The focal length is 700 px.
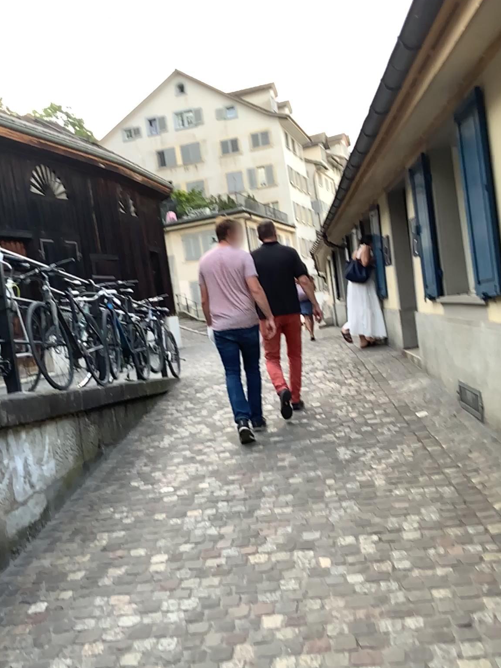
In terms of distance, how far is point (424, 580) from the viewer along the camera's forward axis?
3025 millimetres

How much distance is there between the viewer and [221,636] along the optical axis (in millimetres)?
2795

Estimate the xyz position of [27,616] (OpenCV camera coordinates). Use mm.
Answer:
(-1017, 1289, 3172)

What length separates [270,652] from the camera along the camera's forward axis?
263 cm

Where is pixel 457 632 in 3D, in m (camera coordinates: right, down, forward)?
(0.77, 1.11, 2.60)

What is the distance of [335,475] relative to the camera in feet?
15.2

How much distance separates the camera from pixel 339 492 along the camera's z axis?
169 inches

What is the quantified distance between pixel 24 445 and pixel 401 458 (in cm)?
246

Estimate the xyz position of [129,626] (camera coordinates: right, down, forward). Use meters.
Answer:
(-0.52, 1.25, 2.97)

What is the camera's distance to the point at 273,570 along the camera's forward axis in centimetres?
333

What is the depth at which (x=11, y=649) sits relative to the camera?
290cm

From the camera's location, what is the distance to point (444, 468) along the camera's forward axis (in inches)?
174

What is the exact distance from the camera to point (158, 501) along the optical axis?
4550 mm
